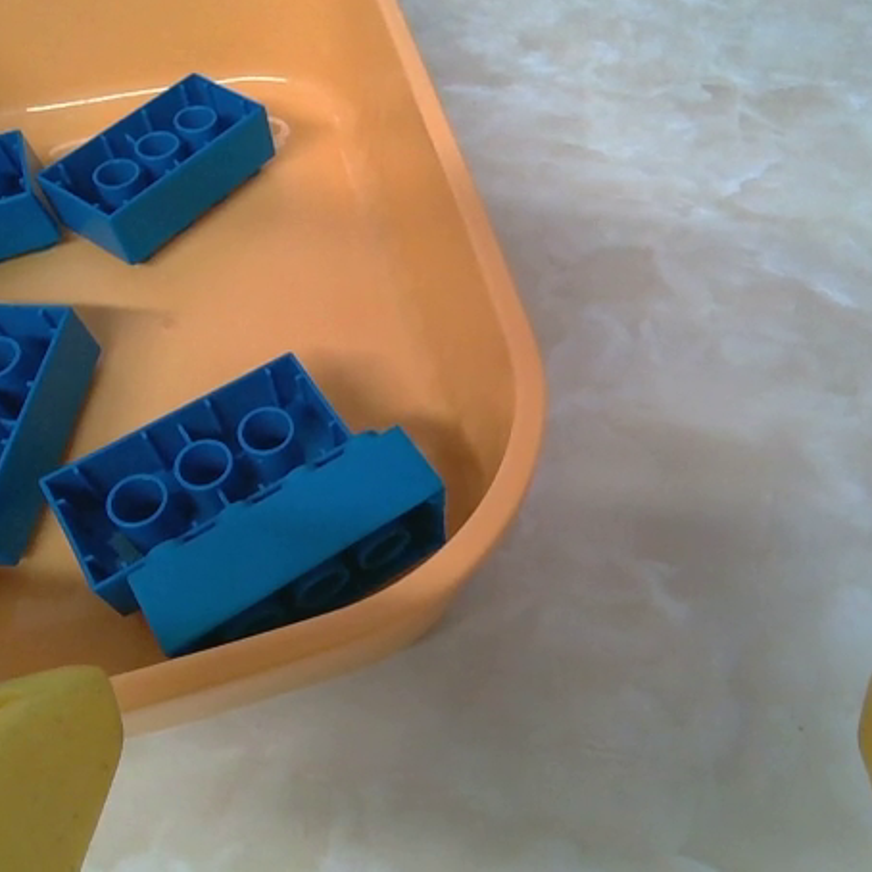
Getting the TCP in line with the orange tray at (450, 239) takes 1 centimetre to the left and 3 centimetres up.
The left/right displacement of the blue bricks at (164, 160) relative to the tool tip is 10 centimetres to the left.
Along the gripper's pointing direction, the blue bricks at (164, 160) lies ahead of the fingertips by 17 centimetres.
